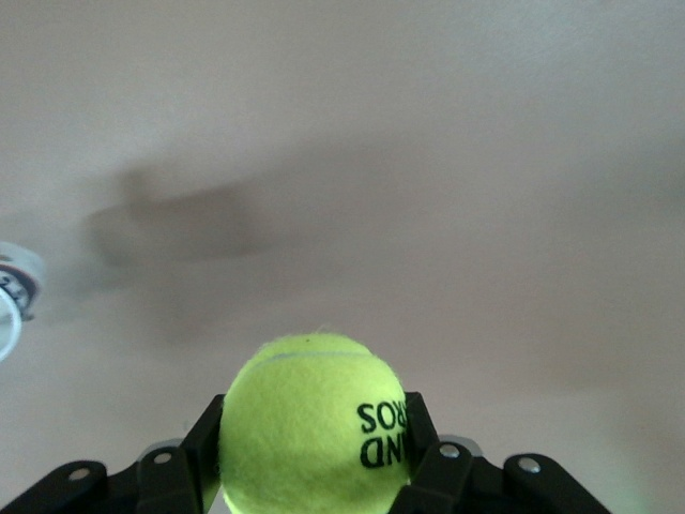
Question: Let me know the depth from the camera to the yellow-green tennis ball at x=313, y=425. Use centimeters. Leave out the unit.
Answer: 11.9

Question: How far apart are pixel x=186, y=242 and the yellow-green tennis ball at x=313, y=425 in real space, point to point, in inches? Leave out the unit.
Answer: 15.5

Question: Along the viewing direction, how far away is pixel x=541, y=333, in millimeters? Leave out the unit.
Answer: 438

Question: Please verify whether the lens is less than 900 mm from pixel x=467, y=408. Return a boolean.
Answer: true

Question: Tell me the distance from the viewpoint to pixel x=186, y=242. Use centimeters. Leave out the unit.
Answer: 46.8

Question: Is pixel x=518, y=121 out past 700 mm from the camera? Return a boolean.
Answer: false

